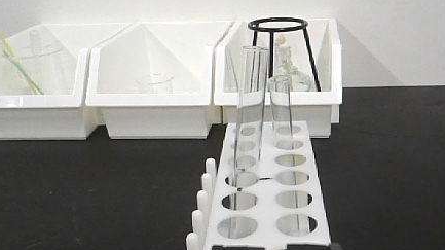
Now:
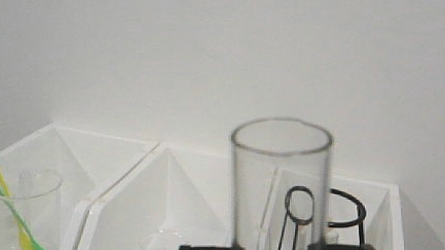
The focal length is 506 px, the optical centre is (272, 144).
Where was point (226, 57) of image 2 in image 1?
out of view
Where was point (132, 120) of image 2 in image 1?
[107, 6]
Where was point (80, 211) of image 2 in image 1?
[84, 53]
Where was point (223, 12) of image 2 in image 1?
out of view
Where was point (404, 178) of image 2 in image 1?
[338, 10]
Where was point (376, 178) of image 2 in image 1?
[316, 15]
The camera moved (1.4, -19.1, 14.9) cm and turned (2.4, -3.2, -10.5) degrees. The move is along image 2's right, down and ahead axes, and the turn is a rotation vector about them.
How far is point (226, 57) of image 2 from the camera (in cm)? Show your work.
Match in image 1: out of view, so can't triangulate
Estimated depth ≈ 62.3 cm
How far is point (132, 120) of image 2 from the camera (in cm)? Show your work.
Match in image 1: (107, 6)
Lens distortion: small
Corrected for the turn = (107, 6) rotated by (-2.4, 3.2, 10.5) degrees = (164, 6)
Parallax in y = 6 − 120 = -114 px
Pixels from centre = 6 − 144 = -138 px
Depth = (focal length × move down − pixels from centre × move ahead) / parallax = (506 × (-19.1) − (-138) × 14.9) / (-114) = (-9664.6 − (-2056.2)) / (-114) = -7608.4 / (-114) = 66.7 cm
